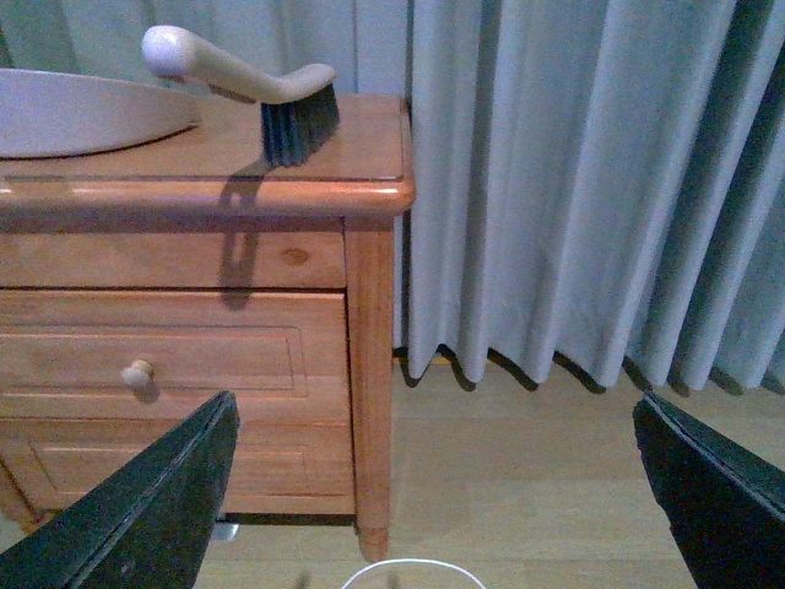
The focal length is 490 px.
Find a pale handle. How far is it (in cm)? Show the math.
Location: (137, 377)
Opposite edges: (127, 384), (151, 366)
Apparent span = sqrt((151 - 127)^2 + (384 - 366)^2) = 30 px
Actual span: about 2.5 cm
Distance = focal length * actual span / apparent span = 490 * 2.5 / 30 = 40.8 cm
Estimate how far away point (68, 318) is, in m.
0.41
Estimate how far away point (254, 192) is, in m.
0.35
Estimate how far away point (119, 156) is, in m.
0.40
